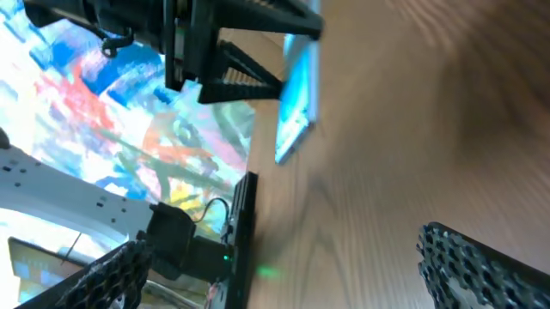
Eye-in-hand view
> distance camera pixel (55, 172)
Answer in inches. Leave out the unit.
13.5
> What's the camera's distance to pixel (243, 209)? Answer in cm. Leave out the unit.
52.1
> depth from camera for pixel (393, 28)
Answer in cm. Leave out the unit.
40.1
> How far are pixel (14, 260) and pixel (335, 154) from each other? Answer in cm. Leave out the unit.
174.4
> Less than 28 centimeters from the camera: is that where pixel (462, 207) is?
Yep
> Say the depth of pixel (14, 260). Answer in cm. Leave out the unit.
135.3
